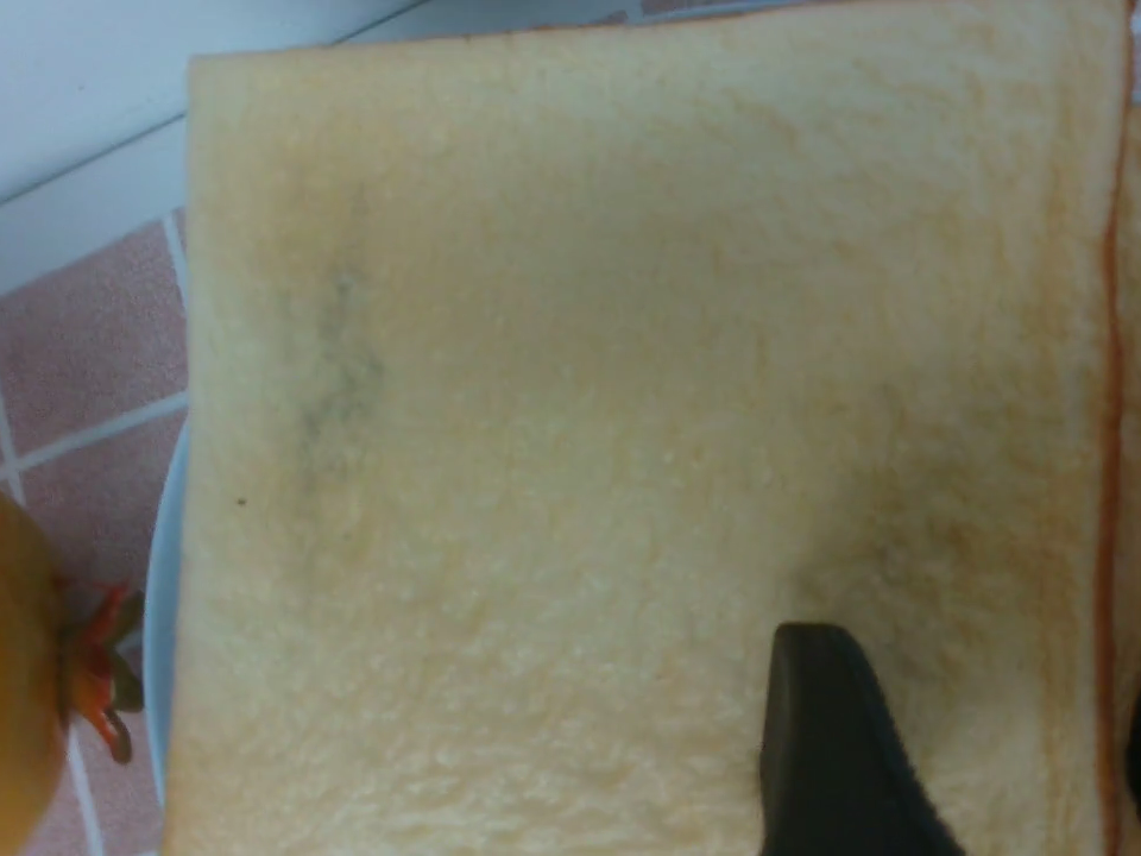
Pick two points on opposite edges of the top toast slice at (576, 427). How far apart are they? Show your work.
Actual size ≈ 10.8 cm
Endpoints: (192, 428), (1117, 426)
Apparent size = sqrt((1117 - 192)^2 + (428 - 426)^2) = 925 px
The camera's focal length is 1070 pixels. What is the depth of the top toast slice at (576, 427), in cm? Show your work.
Depth = focal length * actual size / apparent size = 1070 * 10.8 / 925 = 12.5 cm
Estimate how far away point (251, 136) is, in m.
0.136
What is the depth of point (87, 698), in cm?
19.1
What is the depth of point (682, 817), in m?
0.122
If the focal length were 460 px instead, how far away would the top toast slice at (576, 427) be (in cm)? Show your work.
Depth = focal length * actual size / apparent size = 460 * 10.8 / 925 = 5.4 cm
